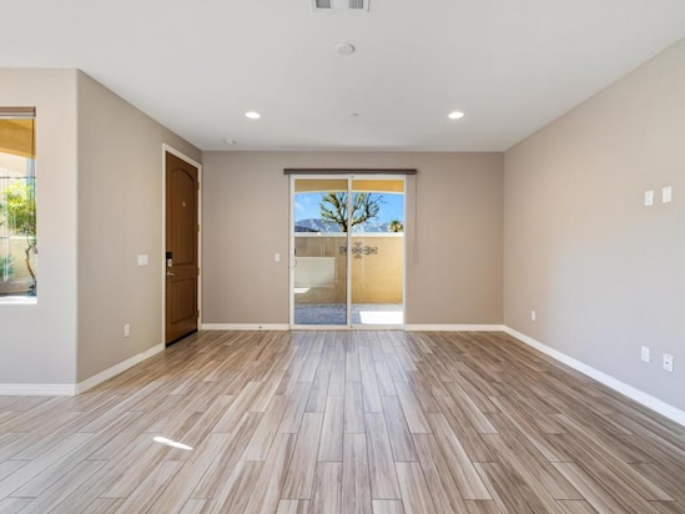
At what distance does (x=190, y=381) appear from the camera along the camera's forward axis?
3.21 m

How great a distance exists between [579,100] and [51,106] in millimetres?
4857

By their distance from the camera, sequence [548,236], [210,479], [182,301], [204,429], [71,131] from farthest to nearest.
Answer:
[182,301] → [548,236] → [71,131] → [204,429] → [210,479]

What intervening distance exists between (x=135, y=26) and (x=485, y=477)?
355 cm

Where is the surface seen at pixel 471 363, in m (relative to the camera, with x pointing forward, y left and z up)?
(3.66, -1.39, -1.15)

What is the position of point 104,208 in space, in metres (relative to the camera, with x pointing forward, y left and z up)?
(3.20, 2.23, 0.45)

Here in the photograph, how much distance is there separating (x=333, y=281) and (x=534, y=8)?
3.99 metres

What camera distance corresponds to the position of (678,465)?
190 centimetres

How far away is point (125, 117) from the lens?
3.49m

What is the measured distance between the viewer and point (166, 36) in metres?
2.42

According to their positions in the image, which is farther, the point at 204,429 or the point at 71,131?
the point at 71,131

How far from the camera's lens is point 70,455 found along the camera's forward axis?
205 centimetres

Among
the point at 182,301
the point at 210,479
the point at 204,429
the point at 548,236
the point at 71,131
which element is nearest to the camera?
the point at 210,479

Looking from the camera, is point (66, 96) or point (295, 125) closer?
point (66, 96)

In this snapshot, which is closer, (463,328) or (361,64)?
(361,64)

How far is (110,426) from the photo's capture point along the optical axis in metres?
2.40

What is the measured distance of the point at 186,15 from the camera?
86.8 inches

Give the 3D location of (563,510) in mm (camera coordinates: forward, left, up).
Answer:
(1577, -1033, -1186)

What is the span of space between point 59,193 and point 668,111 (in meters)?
4.86

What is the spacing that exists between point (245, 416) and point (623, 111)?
158 inches

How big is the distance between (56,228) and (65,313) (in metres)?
0.71

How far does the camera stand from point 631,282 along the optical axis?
280 cm

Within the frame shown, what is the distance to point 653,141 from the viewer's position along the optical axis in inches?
102
